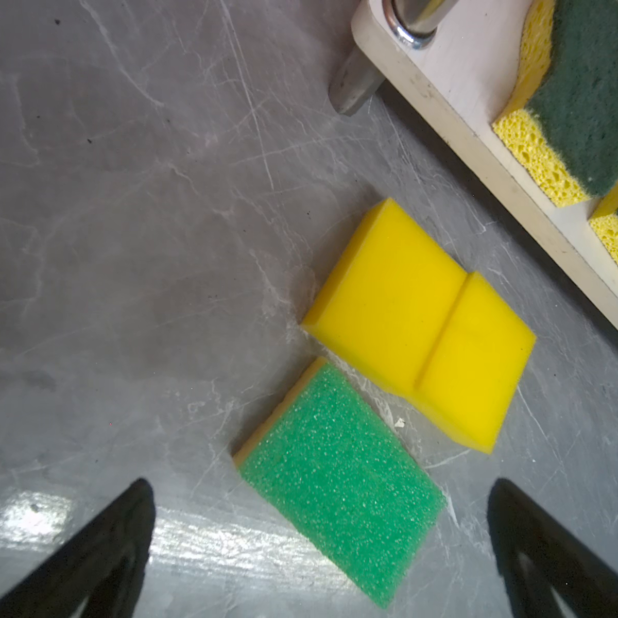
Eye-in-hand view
* **the yellow block located at column 415, row 320 side relative to gripper (left/right):** Right.
* **lens-to-green sponge located at column 323, row 460 distance:** 18.2 cm.
